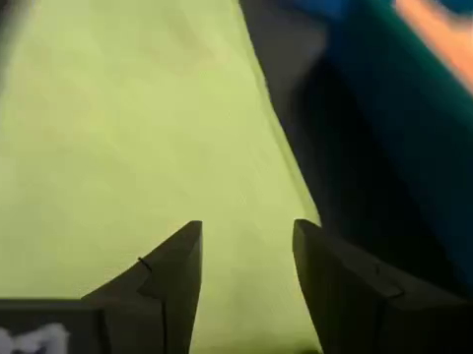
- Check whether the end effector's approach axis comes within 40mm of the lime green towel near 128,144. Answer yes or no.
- No
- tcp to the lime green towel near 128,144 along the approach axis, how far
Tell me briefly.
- Looks like 64mm.
